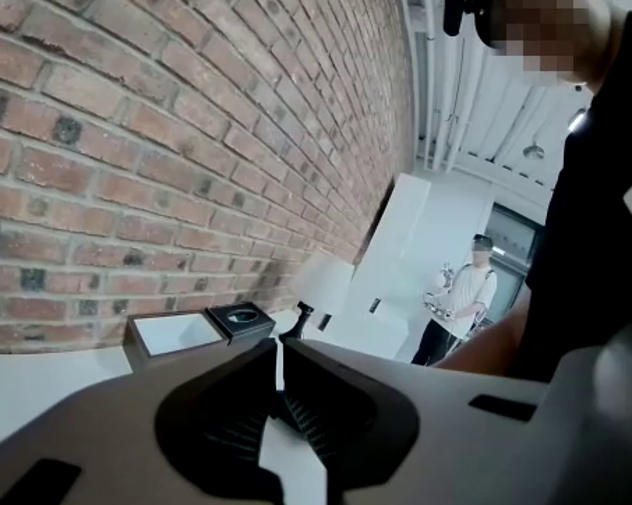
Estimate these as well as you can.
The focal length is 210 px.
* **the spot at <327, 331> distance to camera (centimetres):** 186.6
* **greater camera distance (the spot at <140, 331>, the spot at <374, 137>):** spot at <374, 137>
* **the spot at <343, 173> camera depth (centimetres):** 92.0
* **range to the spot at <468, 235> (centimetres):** 245.6
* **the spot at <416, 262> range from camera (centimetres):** 258.7
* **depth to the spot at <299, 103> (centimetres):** 48.7
